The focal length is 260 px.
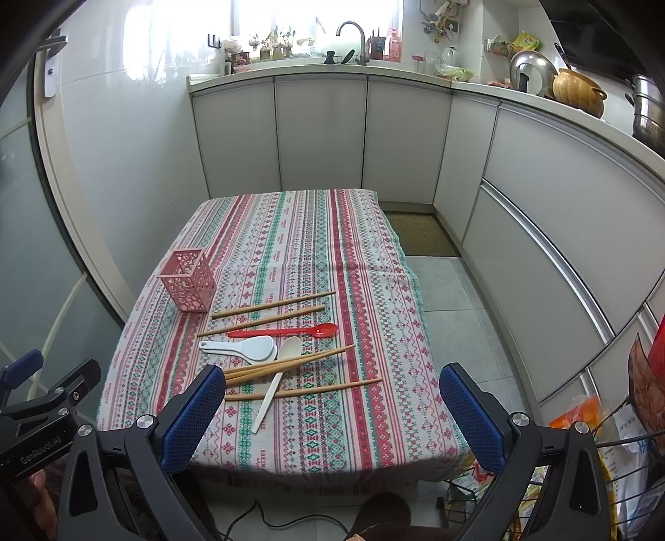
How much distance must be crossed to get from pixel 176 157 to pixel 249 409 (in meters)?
1.05

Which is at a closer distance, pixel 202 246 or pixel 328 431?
pixel 328 431

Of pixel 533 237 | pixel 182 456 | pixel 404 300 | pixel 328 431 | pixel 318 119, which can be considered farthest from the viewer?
pixel 318 119

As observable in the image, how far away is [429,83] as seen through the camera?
0.81 metres

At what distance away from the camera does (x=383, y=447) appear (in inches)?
11.83

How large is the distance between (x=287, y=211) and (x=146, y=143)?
0.61 meters

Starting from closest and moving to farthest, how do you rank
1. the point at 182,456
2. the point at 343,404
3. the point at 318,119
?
the point at 182,456 < the point at 343,404 < the point at 318,119

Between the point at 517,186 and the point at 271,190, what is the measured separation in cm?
110.6

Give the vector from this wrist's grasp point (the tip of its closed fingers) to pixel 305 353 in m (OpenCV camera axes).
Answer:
(-0.048, 0.061, 0.274)

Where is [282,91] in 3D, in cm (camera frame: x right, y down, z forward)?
(-22.9, -88.3, 85.3)

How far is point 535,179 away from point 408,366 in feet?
2.13

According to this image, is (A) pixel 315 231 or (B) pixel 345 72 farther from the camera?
(B) pixel 345 72

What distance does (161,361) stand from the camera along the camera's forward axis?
37.2 centimetres

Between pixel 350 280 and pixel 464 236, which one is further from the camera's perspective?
pixel 464 236

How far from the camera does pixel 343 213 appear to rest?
714mm

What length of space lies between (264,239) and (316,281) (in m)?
0.21

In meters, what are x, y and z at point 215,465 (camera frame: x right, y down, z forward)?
(-0.168, 0.243, 0.271)

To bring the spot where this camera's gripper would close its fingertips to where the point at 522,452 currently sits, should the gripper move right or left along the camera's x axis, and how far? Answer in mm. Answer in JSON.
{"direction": "right", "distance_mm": 55}

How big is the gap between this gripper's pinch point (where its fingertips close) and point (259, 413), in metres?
0.26

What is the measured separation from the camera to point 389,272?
530 mm

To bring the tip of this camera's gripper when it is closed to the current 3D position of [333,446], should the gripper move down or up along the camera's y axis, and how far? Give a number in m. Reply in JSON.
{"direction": "down", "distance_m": 0.171}

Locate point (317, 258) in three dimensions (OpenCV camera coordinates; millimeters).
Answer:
(-38, -76, 572)

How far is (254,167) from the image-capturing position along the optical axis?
3.667 ft

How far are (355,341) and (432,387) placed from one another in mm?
148

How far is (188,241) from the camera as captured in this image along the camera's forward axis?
2.048ft

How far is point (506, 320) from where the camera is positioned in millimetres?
730

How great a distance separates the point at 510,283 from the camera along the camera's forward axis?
0.70m
